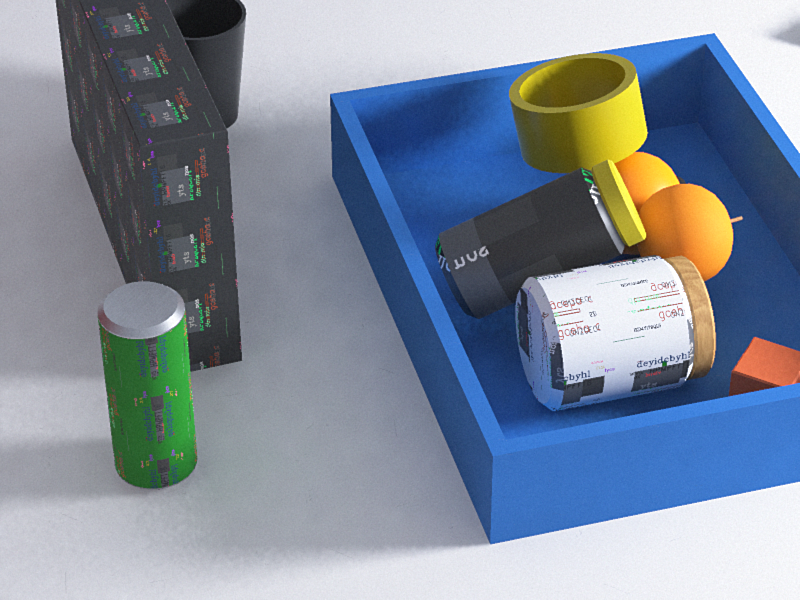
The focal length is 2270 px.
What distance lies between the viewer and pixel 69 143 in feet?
5.71

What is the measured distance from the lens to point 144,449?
141.9 cm

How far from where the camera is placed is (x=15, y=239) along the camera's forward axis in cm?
164.8

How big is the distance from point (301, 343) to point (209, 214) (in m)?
0.14

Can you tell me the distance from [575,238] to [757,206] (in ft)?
0.73

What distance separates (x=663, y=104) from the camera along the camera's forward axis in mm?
1734

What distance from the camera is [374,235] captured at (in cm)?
159.0

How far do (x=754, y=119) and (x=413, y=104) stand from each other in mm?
248

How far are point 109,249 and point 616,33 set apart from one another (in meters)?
0.48

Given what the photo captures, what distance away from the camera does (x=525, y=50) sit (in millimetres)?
1839

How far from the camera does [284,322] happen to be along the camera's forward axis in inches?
61.99

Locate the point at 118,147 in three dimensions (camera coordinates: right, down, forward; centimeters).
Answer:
(-18.6, -10.1, 150.1)

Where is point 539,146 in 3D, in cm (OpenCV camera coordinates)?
(9.8, -10.8, 159.6)

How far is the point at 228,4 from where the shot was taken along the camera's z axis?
5.690 feet

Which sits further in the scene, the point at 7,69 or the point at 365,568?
the point at 7,69

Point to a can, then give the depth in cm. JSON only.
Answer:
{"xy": [148, 384], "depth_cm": 138.5}

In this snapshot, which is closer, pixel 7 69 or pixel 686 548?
pixel 686 548

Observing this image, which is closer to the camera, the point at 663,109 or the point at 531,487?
the point at 531,487
